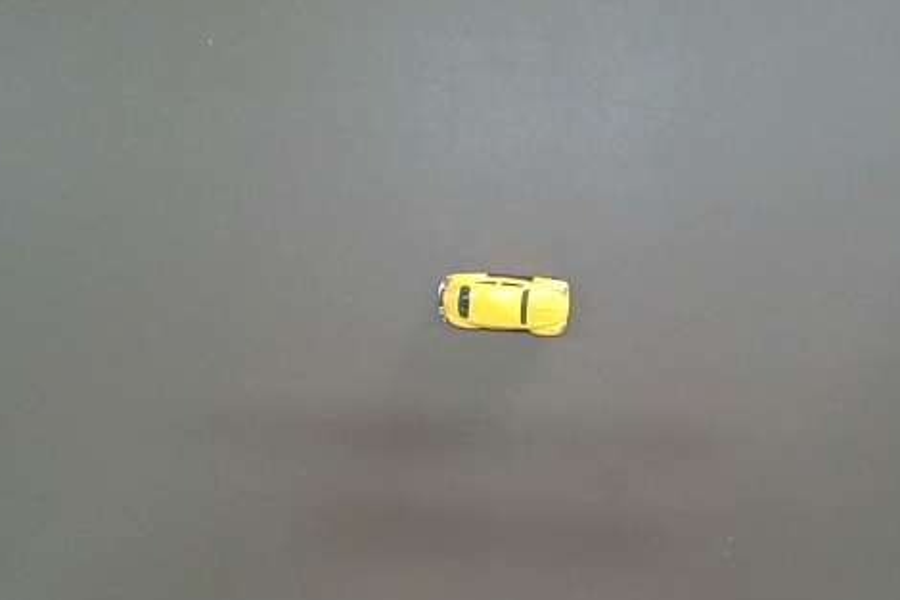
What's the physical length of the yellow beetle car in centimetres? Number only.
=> 10.8
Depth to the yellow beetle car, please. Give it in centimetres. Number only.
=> 60.6
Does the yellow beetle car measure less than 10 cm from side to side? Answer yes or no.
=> yes
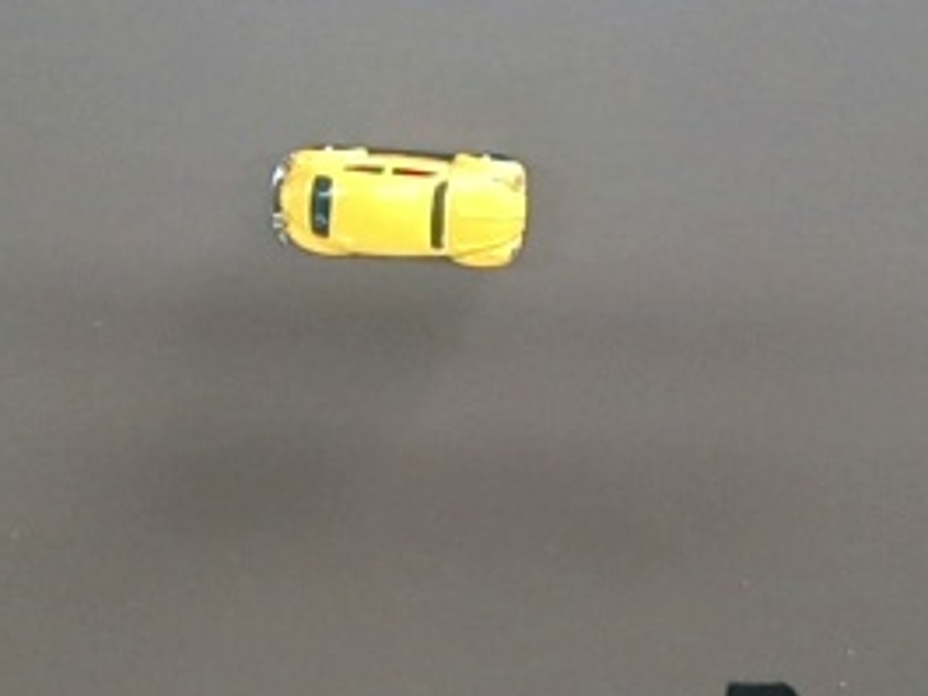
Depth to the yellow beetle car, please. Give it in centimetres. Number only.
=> 56.8
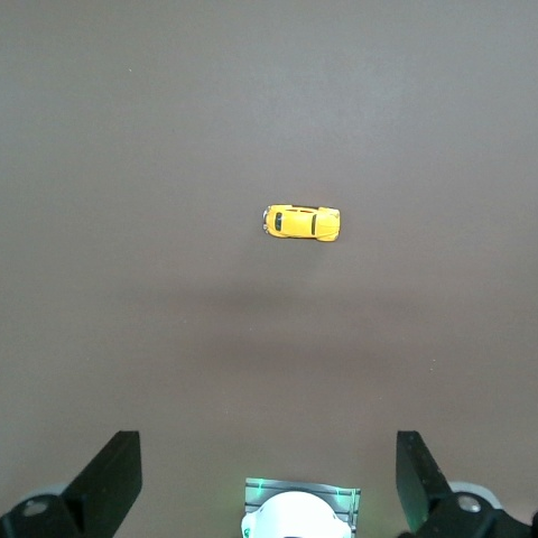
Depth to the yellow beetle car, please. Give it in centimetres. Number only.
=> 60.7
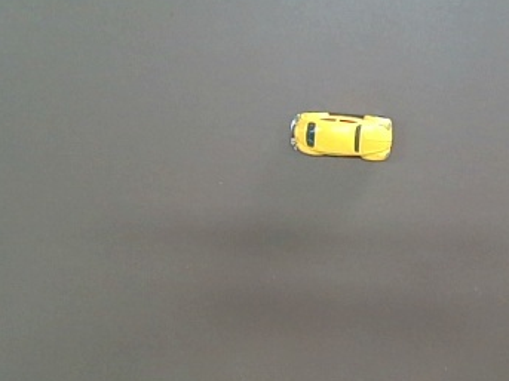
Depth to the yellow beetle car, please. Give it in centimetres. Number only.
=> 60.7
